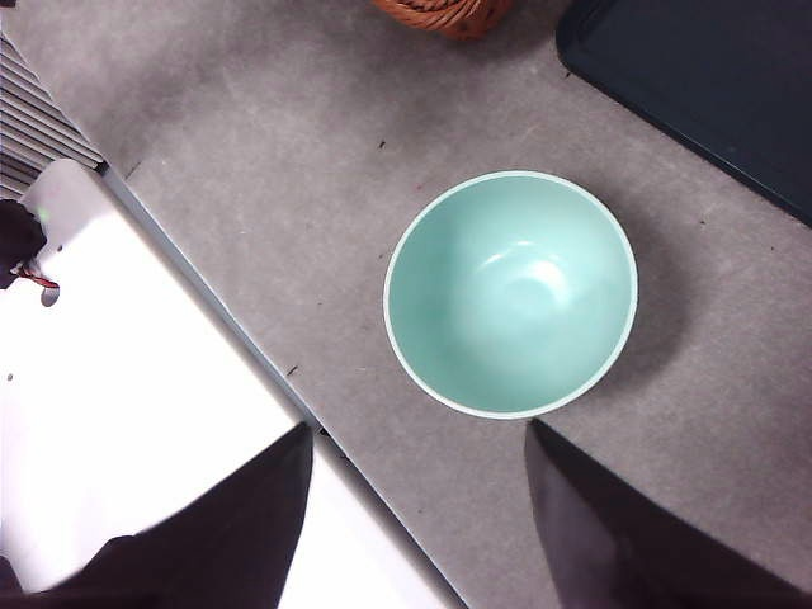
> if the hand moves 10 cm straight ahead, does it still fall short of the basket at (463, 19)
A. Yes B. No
A. Yes
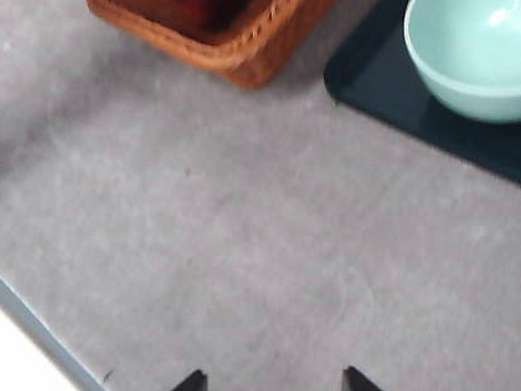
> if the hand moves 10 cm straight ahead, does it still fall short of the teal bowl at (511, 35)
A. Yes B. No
A. Yes
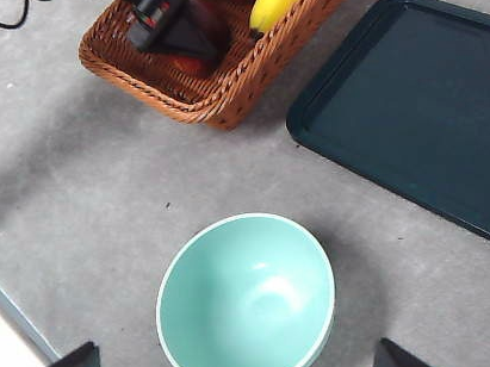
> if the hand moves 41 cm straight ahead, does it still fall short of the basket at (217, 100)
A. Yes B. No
B. No
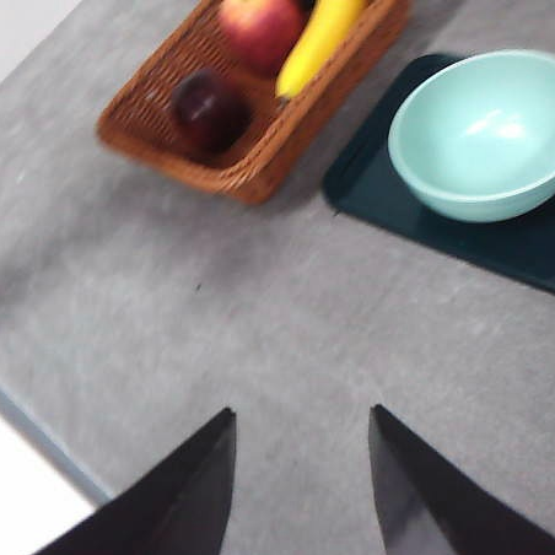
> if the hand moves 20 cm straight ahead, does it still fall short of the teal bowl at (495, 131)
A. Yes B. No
A. Yes
